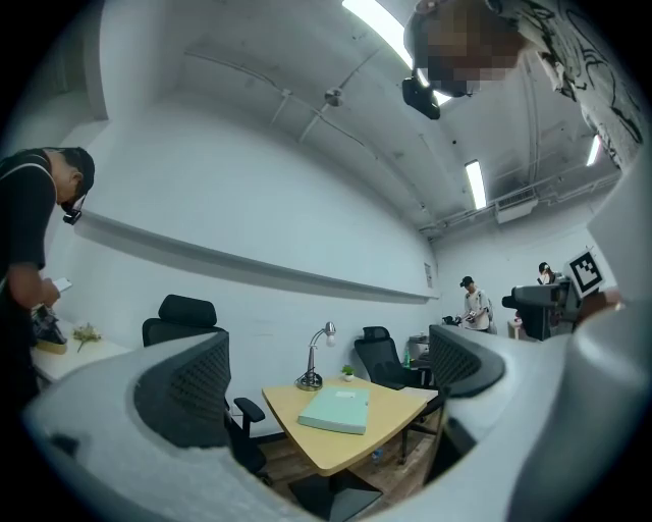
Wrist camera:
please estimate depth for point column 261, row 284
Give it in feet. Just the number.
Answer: 3.7
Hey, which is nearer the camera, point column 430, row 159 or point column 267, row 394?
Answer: point column 267, row 394
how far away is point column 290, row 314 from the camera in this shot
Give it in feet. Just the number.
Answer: 3.9
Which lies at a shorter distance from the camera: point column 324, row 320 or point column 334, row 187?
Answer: point column 324, row 320
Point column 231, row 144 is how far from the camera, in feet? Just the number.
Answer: 3.4
